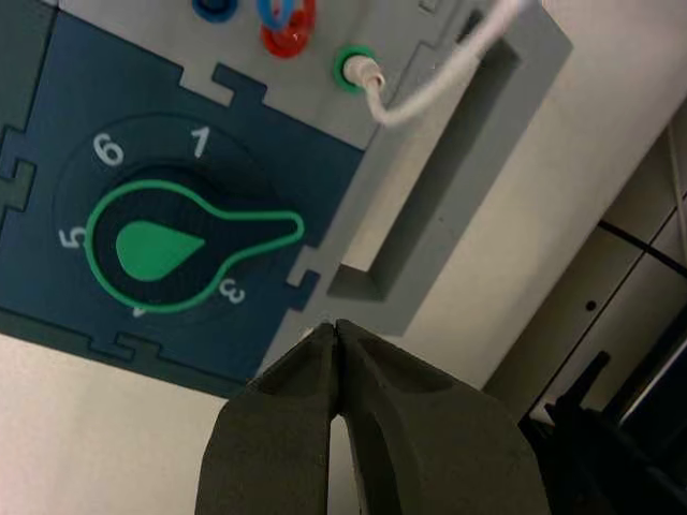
Quick check: how far is the spot at column 160, row 458 from the knob at column 163, row 245?
0.223 m.
Quick check: how far is the spot at column 492, row 130 from the spot at column 654, row 385?
0.254 m.
Quick check: how far is the spot at column 429, row 190 from the spot at column 327, row 83?
0.057 m.
